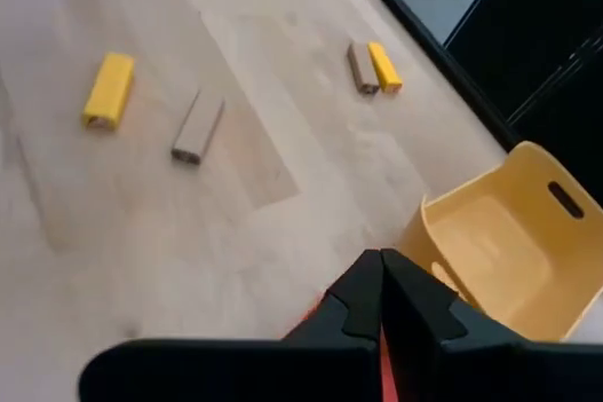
Which side of the yellow tray @ (x=516, y=237) do I nudge, right or left, so it ends up farther from the middle of the image? Format: JSON
Answer:
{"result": "left"}
For the yellow block @ (x=104, y=108) to be deleted by the crop, which half of the frame should be trimmed off, right or left? Format: JSON
Answer:
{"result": "left"}
Does a leftward nudge carry the yellow block @ (x=104, y=108) away from the centre or toward the centre of the image? Format: JSON
Answer:
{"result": "away from the centre"}
If the yellow tray @ (x=516, y=237) gets towed away from the middle of the image, which side goes first, right or left? Format: JSON
Answer:
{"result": "right"}
